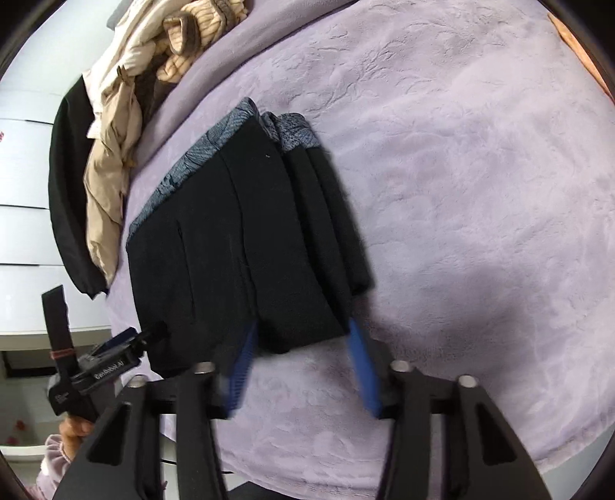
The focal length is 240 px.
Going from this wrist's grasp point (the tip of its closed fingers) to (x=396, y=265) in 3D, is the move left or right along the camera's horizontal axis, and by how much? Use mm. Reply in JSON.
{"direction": "right", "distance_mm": 60}

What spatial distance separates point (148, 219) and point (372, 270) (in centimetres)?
23.2

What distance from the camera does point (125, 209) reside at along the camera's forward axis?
0.402 m

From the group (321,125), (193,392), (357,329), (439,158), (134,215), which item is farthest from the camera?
(134,215)

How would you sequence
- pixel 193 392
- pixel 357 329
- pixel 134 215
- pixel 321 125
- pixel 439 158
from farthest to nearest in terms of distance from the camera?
pixel 134 215 → pixel 321 125 → pixel 439 158 → pixel 357 329 → pixel 193 392

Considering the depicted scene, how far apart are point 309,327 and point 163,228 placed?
6.95 inches

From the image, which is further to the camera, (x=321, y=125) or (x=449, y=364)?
(x=321, y=125)

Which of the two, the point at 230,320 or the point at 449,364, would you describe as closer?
the point at 449,364

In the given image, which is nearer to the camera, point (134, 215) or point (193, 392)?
point (193, 392)

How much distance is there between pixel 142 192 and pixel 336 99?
382mm

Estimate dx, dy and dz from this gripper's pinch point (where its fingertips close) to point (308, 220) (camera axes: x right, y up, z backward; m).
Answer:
(0.003, 0.061, -0.011)

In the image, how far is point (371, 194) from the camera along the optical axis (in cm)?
15.9

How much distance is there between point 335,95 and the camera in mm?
177

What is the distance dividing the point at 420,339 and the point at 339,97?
207mm

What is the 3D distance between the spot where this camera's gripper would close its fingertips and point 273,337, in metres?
0.021

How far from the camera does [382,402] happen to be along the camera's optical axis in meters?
0.063

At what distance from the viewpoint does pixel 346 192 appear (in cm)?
17.1

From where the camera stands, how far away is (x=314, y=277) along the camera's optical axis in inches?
5.09

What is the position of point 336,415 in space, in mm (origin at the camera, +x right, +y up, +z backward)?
(27, -124, -160)

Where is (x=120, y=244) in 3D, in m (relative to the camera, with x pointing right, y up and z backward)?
(-0.416, 0.037, -0.424)

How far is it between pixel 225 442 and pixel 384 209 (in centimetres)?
31.1

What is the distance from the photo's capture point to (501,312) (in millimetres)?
103

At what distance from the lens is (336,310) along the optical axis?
5.05 inches

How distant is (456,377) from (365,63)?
26.6 cm

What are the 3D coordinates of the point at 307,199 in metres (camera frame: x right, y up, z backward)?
(0.003, 0.038, -0.144)

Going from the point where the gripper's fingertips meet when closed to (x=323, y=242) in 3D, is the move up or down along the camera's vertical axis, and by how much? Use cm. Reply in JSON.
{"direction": "up", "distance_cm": 4.7}

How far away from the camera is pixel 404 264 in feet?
0.468
